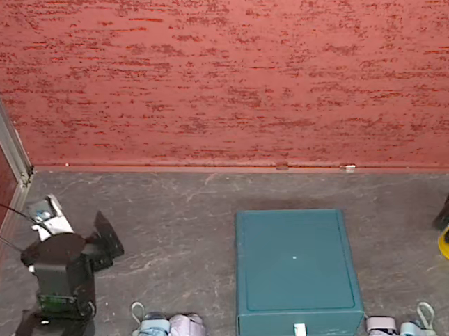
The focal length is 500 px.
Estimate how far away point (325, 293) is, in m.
0.759
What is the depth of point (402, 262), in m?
1.080
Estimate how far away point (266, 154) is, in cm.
124.3
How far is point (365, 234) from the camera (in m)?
1.127
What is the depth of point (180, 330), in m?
0.900
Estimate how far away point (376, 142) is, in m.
1.221
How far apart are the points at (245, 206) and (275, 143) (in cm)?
17.5
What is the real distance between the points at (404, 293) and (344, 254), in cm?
29.1
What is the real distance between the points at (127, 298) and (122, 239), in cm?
14.5
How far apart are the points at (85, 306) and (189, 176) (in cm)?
60.1
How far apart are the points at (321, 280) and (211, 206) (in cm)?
45.6
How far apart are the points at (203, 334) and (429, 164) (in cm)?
72.9
